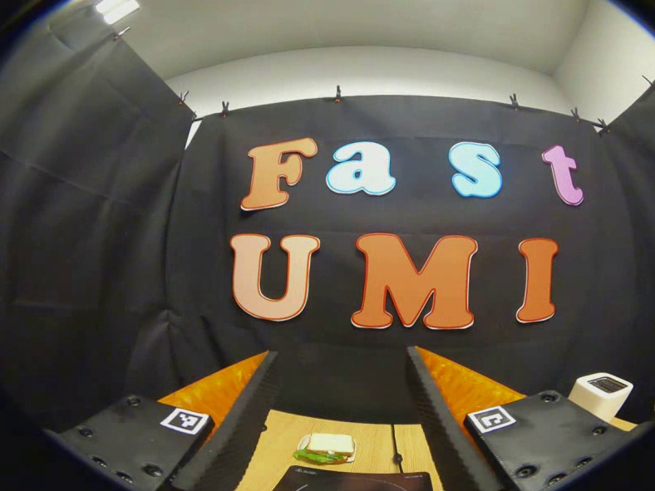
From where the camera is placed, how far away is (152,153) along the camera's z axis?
0.797 m

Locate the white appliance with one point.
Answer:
(601, 394)

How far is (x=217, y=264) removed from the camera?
889mm

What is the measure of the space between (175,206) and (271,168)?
1.382 feet

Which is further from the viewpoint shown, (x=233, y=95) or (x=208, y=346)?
(x=233, y=95)

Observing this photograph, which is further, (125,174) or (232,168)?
(232,168)

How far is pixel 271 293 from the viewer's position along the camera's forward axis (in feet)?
2.669

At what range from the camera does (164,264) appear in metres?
0.869

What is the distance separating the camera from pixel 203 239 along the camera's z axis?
2.944 feet

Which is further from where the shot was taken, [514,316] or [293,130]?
[293,130]

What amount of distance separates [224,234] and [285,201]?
263mm

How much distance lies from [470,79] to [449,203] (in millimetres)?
1625

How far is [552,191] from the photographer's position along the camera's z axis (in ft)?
2.016

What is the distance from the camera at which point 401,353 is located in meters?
0.688

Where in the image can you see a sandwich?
(327, 448)

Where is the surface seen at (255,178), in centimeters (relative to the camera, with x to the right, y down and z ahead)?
(-25.9, -27.1, 89.9)

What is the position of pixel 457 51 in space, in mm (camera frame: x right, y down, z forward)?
(1092, -1836, 1452)

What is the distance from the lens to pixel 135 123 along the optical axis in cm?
66.9

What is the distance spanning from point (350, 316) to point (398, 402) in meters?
0.359
